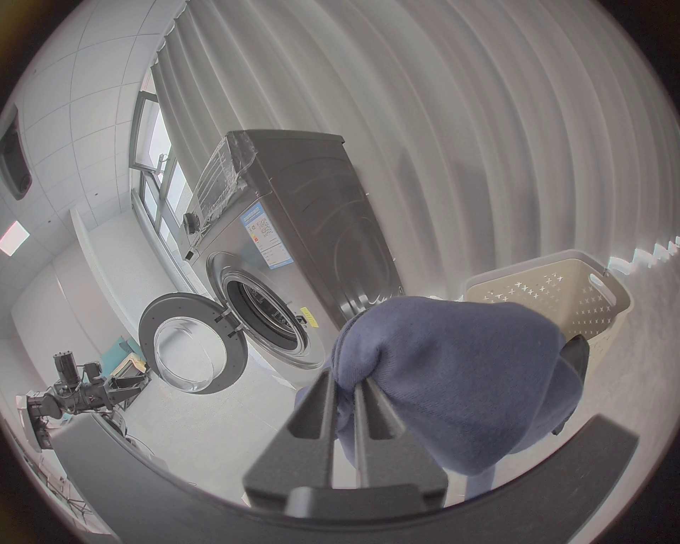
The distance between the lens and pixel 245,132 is 22.8 centimeters.
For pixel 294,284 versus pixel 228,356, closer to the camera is pixel 294,284.
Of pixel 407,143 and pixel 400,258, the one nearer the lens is pixel 407,143.
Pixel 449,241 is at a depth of 68.9 centimeters.
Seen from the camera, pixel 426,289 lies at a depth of 90.2 centimeters.
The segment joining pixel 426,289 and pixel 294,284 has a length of 78.9 centimeters.
